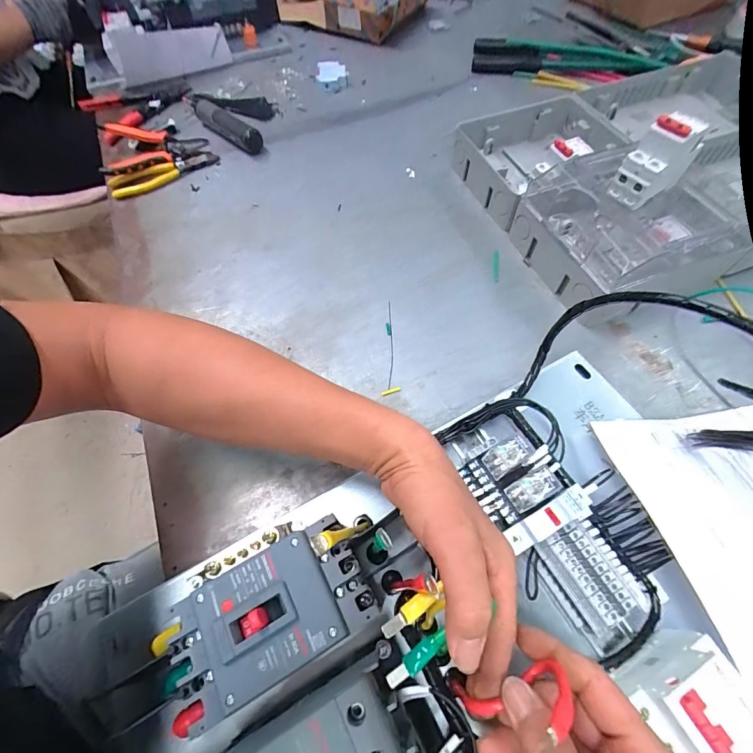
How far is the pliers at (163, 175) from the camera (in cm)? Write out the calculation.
Edges: (108, 189), (219, 160)
True span across the view ~ 17.8 cm
Span in pixels = sqrt((219 - 108)**2 + (189 - 160)**2) = 115 px
Focal length ~ 370 px
Depth = focal length * true span / span in pixels = 370 * 17.8 / 115 = 57.3 cm
